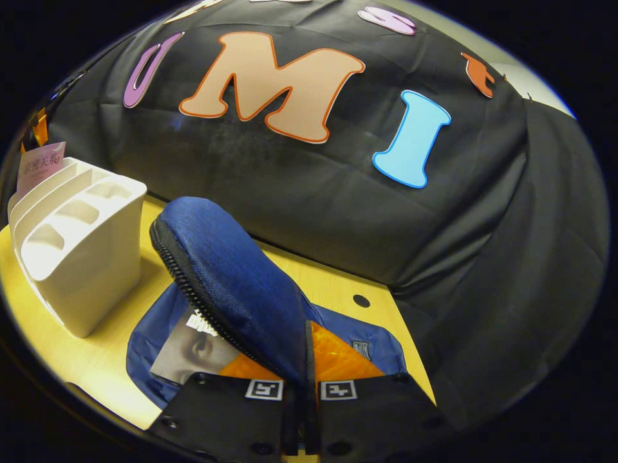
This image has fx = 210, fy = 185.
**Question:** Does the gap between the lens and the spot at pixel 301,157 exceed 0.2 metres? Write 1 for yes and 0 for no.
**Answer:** 1

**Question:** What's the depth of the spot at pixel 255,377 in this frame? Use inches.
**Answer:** The spot at pixel 255,377 sits about 2.7 inches away.

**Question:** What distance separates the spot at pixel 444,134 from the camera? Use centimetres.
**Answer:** 39.4 centimetres.

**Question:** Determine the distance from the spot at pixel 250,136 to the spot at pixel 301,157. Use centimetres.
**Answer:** Looks like 12.8 centimetres.

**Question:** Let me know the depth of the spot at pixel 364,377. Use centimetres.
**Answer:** About 7.0 centimetres from the camera.

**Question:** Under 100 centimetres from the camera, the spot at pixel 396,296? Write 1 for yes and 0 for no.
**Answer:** 1

